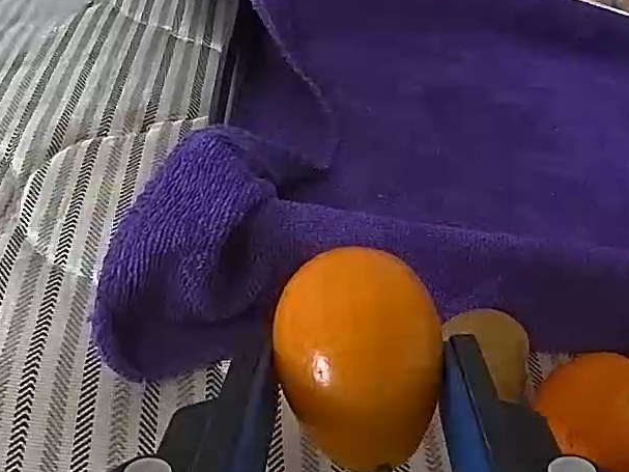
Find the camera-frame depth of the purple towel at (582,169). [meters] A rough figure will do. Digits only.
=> 0.26
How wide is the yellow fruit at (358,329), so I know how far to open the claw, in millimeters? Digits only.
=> 29
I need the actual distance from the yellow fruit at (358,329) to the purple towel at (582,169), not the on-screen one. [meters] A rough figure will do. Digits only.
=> 0.19
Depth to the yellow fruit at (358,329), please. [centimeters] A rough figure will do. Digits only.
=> 10
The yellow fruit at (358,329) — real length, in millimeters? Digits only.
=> 40
